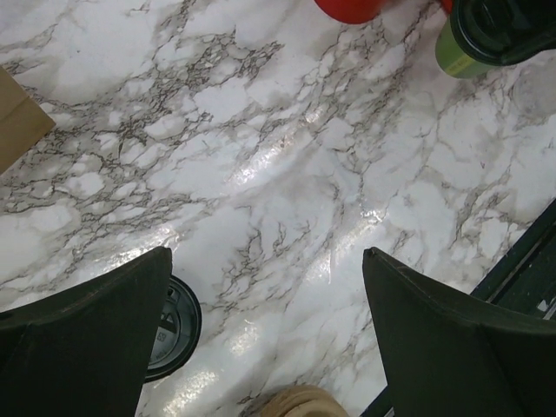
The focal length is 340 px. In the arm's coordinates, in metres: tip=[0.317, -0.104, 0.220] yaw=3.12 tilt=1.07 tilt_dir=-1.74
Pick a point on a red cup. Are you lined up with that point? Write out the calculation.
Red cup: at (350, 16)
Where the gripper would land, going straight down: (221, 265)
Error right in the picture ≈ 0.141 m
Error up in the picture ≈ 0.294 m
Picture right, in the arm's axes = (cos(yaw), sin(yaw)) = (cos(3.12), sin(3.12)) = (-1.000, 0.022)
Picture up, in the arm's axes = (-sin(yaw), cos(yaw)) = (-0.022, -1.000)
Move = error right × picture right + error up × picture up = 0.141 × (-1.000, 0.022) + 0.294 × (-0.022, -1.000) = (-0.147, -0.291) m
New position = tip + move = (0.317, -0.104) + (-0.147, -0.291) = (0.170, -0.395) m
Length of the move = √((-0.147)² + (-0.291)²) = 0.326 m
Lined up (within 0.02 m)? 0.326 ≥ 0.02, so no
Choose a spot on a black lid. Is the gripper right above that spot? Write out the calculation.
Black lid: at (500, 32)
Where the gripper would land, going straight down: (221, 265)
Error right in the picture ≈ 0.202 m
Error up in the picture ≈ 0.183 m
Picture right, in the arm's axes = (cos(yaw), sin(yaw)) = (cos(3.12), sin(3.12)) = (-1.000, 0.022)
Picture up, in the arm's axes = (-sin(yaw), cos(yaw)) = (-0.022, -1.000)
Move = error right × picture right + error up × picture up = 0.202 × (-1.000, 0.022) + 0.183 × (-0.022, -1.000) = (-0.206, -0.179) m
New position = tip + move = (0.317, -0.104) + (-0.206, -0.179) = (0.111, -0.283) m
Length of the move = √((-0.206)² + (-0.179)²) = 0.273 m
Lined up (within 0.02 m)? 0.273 ≥ 0.02, so no
